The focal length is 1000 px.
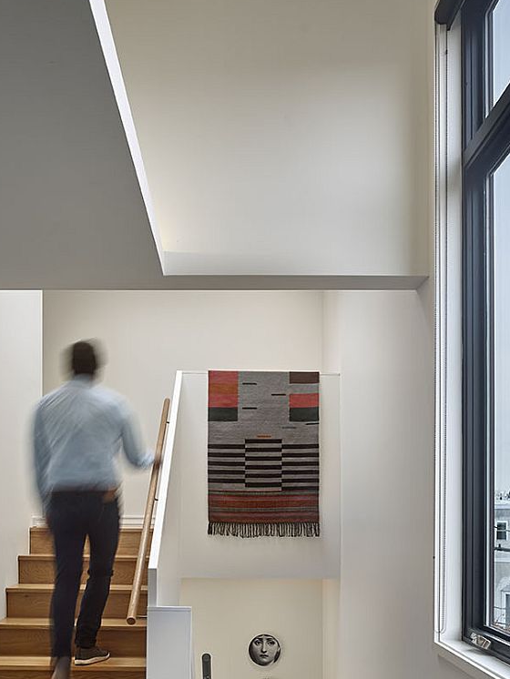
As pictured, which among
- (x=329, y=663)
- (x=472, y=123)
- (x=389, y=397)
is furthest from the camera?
(x=329, y=663)

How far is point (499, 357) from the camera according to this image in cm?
336

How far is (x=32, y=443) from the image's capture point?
4317mm

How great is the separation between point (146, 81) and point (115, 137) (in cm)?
182

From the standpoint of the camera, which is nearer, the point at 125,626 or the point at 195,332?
the point at 125,626

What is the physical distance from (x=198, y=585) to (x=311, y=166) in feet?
13.8

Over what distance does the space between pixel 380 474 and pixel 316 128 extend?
1.70 meters

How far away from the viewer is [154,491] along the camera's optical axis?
5643 mm

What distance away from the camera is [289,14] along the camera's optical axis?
13.9 ft

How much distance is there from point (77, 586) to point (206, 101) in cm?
216

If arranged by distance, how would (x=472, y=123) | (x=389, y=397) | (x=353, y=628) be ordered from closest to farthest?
(x=472, y=123), (x=389, y=397), (x=353, y=628)

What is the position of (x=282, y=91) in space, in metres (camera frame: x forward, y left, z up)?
(4.16, -0.11, 1.01)

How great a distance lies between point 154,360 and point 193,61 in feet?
11.7

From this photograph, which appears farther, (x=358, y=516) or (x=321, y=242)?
(x=358, y=516)

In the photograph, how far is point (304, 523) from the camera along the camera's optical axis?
554cm

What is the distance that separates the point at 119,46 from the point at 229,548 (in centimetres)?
274

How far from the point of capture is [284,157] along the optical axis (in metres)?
4.11

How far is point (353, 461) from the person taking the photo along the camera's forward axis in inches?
212

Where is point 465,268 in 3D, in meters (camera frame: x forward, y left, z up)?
(3.70, -0.78, 0.26)

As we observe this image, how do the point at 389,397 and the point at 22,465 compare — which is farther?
the point at 22,465

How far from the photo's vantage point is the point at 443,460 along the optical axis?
372 cm

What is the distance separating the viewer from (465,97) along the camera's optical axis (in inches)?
150

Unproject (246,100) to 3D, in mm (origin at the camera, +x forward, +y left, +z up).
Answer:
(4147, 34, 966)
